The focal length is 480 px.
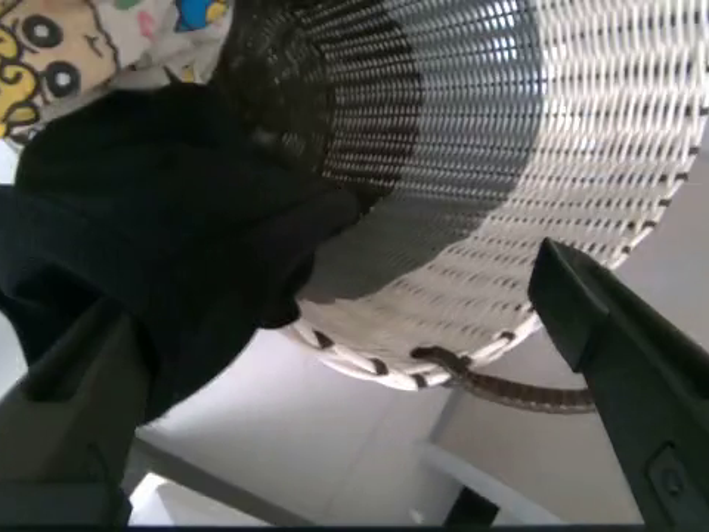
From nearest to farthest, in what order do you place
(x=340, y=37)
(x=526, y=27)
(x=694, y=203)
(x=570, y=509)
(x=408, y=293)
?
(x=408, y=293) < (x=526, y=27) < (x=340, y=37) < (x=570, y=509) < (x=694, y=203)

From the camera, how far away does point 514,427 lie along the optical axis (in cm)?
92.5

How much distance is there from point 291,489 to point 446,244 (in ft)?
1.845

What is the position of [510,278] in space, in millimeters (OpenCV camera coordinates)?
(113, 9, 356)

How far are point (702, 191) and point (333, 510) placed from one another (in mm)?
954

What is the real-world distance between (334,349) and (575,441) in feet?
2.665

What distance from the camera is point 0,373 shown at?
495 millimetres

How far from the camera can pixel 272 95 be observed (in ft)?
1.997

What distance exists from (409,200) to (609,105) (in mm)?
216

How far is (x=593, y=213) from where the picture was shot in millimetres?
416

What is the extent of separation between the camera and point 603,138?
0.474 metres

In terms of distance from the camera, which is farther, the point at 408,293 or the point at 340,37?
the point at 340,37

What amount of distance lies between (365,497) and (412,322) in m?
0.731

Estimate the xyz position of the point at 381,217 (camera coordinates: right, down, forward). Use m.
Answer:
(0.030, -0.055, 0.547)

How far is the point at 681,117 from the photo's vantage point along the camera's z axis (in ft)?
1.433

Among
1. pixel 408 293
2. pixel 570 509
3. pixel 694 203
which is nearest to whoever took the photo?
pixel 408 293

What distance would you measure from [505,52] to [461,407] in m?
0.724

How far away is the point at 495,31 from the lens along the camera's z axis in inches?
19.27

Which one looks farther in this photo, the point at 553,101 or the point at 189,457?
the point at 189,457

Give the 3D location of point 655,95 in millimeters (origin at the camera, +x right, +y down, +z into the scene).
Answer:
(271, -154, 445)

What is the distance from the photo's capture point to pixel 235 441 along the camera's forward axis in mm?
708

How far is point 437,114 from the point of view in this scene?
0.588m

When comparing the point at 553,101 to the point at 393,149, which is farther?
the point at 393,149
